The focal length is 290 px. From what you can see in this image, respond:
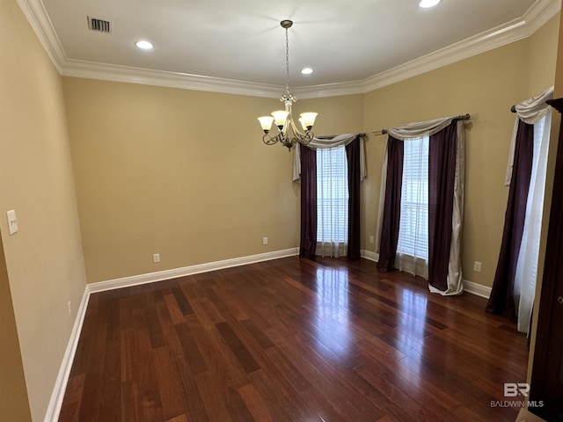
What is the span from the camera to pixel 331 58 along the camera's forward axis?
3572 mm

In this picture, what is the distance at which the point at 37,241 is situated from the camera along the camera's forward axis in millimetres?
1944

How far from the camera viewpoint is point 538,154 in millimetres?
2570

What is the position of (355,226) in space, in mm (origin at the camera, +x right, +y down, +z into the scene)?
(1213, 251, 4781)

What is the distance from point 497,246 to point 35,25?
4.82 meters

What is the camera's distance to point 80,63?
11.2 feet

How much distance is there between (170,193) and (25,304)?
2627mm

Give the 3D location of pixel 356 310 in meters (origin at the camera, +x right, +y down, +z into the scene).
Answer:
(0.80, 1.07, 3.13)

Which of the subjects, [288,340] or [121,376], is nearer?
[121,376]

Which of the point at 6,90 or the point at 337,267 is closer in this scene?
the point at 6,90

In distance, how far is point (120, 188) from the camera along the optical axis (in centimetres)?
383

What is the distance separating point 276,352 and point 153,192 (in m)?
2.75

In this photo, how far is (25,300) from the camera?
5.37ft

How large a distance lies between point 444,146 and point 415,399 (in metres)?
2.76

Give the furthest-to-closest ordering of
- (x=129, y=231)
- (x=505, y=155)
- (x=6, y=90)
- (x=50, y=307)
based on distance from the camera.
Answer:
(x=129, y=231), (x=505, y=155), (x=50, y=307), (x=6, y=90)

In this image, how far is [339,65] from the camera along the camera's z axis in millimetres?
3818

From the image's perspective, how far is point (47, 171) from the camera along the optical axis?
93.0 inches

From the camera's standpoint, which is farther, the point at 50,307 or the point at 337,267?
the point at 337,267

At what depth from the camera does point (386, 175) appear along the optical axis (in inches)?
168

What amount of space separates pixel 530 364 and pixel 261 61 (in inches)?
148

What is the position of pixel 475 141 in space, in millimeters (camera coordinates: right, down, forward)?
(2184, -787, 3299)

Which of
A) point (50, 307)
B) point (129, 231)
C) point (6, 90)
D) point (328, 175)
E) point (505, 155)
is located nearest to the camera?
point (6, 90)

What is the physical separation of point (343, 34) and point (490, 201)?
239cm
